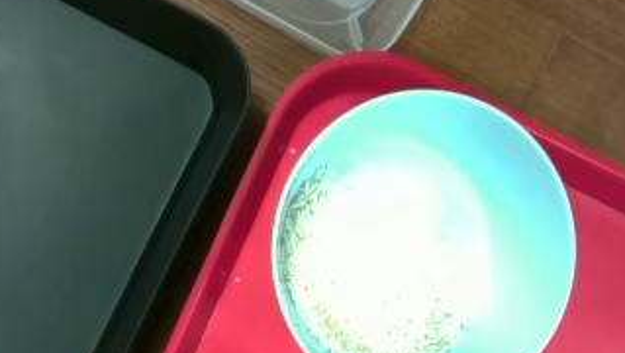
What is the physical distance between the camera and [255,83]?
0.900 feet

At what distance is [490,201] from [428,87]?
56 mm

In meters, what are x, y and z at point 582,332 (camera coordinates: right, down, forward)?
(0.125, 0.073, 0.305)

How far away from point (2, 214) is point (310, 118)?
13.4cm

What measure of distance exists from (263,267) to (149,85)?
9.1cm

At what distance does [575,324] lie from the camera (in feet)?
0.998

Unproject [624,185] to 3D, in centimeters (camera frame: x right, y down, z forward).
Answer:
(13.9, 0.4, 30.0)

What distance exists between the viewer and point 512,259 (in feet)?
0.904

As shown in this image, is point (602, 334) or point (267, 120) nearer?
point (267, 120)

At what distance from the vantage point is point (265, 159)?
26.2 centimetres

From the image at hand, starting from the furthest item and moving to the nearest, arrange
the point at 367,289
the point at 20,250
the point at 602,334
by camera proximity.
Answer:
1. the point at 602,334
2. the point at 367,289
3. the point at 20,250

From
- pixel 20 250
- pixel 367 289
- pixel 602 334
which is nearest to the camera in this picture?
pixel 20 250

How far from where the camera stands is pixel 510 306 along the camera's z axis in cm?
27.1

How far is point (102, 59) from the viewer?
0.847 feet

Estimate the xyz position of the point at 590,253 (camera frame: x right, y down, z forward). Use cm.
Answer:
(12.9, 3.6, 30.7)

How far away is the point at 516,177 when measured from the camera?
0.867 ft

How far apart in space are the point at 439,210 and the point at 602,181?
78 millimetres

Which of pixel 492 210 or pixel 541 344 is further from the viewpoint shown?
pixel 492 210

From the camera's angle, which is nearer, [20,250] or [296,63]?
[20,250]

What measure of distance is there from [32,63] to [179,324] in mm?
122

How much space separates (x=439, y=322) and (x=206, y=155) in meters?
0.123

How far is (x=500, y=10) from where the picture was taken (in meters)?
0.305

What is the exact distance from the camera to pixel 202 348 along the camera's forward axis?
264 mm
